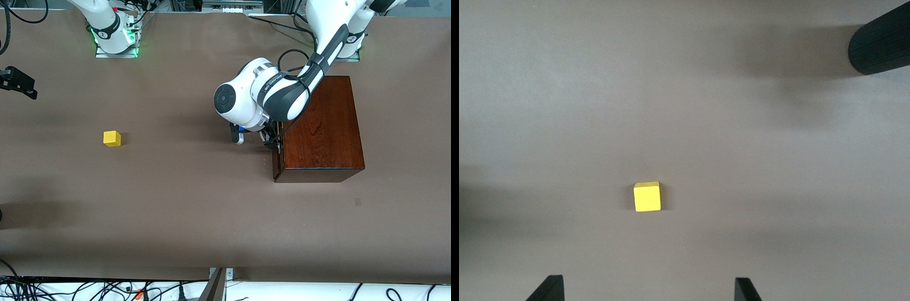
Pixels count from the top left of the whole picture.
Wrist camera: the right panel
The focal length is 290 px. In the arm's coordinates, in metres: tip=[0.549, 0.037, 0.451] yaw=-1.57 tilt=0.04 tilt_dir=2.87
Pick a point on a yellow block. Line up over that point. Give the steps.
Yellow block: pixel (647, 198)
Spot straight below the gripper: (666, 174)
Gap right in the picture ≈ -0.035 m
Gap up in the picture ≈ -0.038 m
Picture right, in the arm's axes = (cos(yaw), sin(yaw)) = (cos(-1.57), sin(-1.57)) = (0.001, -1.000)
Picture up, in the arm's axes = (-sin(yaw), cos(yaw)) = (1.000, 0.001)
Move = gap right * picture right + gap up * picture up = -0.035 * (0.001, -1.000) + (-0.038) * (1.000, 0.001) = (-0.038, 0.035) m
Goal = tip + move = (0.549, 0.037) + (-0.038, 0.035) = (0.511, 0.072) m
Distance to move = sqrt((-0.038)^2 + 0.035^2) = 0.052 m
Lined up already (within 0.02 m)? 0.052 >= 0.02, so no
